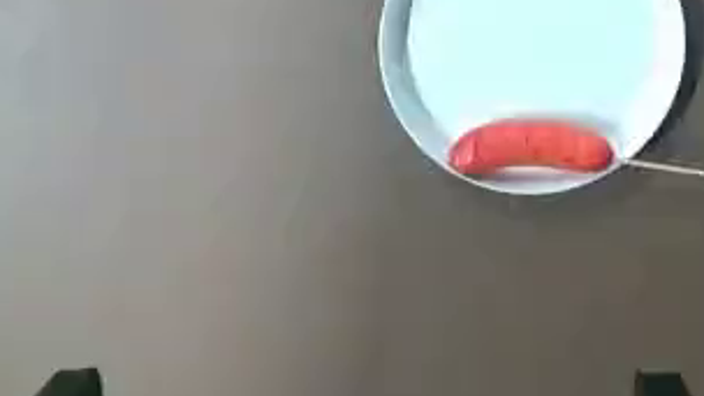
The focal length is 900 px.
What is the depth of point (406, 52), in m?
0.559
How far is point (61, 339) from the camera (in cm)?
60.9
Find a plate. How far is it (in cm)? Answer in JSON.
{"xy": [531, 5], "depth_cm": 55.0}
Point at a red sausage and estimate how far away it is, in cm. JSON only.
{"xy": [556, 144], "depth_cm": 53.7}
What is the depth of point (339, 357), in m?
0.599
